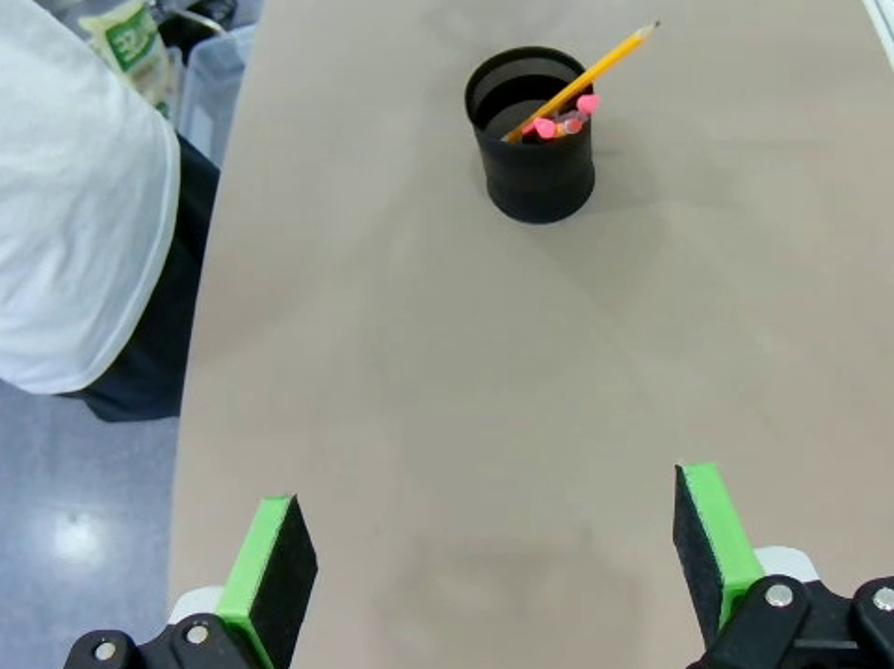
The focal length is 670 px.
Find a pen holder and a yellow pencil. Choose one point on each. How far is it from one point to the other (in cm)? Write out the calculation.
Pen holder: at (538, 179), depth: about 43.7 cm
Yellow pencil: at (586, 80), depth: about 37.6 cm
Difference across the image: about 5.4 cm
Depth difference = 43.7 - 37.6 = 6.1 cm
Total distance = sqrt(difference across the image^2 + depth difference^2) = sqrt(5.4^2 + 6.1^2) = 8.1 cm
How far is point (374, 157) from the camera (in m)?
0.539
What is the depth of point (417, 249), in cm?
50.2
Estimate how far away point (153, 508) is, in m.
1.474
